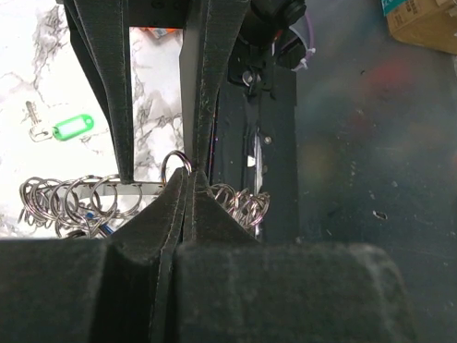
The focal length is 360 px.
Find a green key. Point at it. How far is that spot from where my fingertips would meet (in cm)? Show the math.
Where the fingertips would meet: pixel (190, 176), depth ≈ 14.9 cm
Green key: pixel (78, 124), depth ≈ 43.1 cm
Forward = object depth - fingertip depth = 43.1 - 14.9 = 28.2 cm
Right of the fingertips ≈ -14.5 cm
Down from the fingertips ≈ -2.7 cm
Straight-line distance = √(forward² + right² + down²) = √(28.2² + (-14.5)² + (-2.7)²) = 31.8 cm
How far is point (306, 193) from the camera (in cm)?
49.2
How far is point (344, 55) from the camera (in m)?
0.643
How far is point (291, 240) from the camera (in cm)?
45.5
